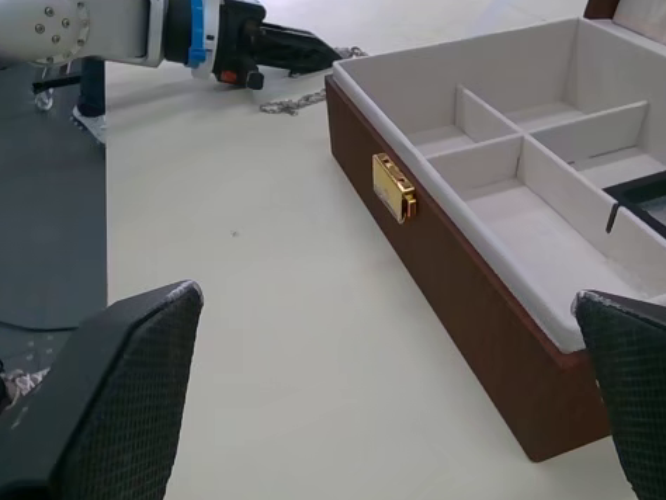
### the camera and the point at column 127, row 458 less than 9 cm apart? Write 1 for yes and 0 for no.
1

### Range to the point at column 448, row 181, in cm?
28.4 cm

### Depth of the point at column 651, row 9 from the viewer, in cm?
31.2 cm

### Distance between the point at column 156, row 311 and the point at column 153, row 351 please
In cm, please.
0.7 cm

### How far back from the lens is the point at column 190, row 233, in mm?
294 mm

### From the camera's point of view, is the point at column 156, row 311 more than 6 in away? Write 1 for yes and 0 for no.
0

